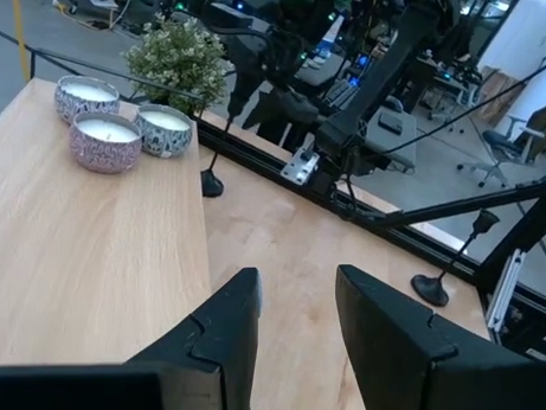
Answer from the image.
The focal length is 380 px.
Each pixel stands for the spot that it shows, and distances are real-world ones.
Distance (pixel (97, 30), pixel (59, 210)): 427.3 cm.
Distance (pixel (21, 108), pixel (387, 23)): 57.6 cm.
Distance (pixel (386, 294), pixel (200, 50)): 62.9 cm.
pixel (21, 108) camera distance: 37.5 cm.
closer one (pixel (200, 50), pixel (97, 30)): Pixel (200, 50).
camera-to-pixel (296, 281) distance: 55.7 cm.
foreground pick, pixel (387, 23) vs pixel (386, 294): Pixel (386, 294).
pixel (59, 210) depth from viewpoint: 28.1 cm.
